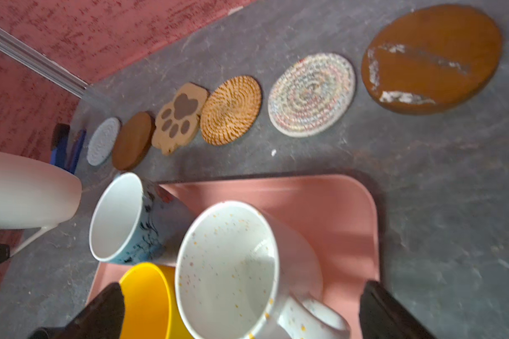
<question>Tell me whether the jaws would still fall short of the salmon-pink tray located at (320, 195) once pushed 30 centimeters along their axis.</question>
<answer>no</answer>
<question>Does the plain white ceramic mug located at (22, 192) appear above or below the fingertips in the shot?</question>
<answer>above</answer>
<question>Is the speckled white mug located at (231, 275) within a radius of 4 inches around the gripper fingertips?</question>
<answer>no</answer>
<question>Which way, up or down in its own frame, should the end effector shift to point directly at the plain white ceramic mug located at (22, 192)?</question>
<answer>down</answer>
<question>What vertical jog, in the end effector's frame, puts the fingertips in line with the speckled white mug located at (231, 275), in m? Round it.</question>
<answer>0.14 meters down</answer>
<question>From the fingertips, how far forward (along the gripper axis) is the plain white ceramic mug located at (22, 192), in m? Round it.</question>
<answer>0.20 meters</answer>
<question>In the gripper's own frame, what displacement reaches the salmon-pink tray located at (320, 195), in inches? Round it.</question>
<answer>3 inches to the right, 3 inches down, 6 inches forward</answer>
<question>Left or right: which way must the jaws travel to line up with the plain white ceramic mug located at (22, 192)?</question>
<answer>left</answer>
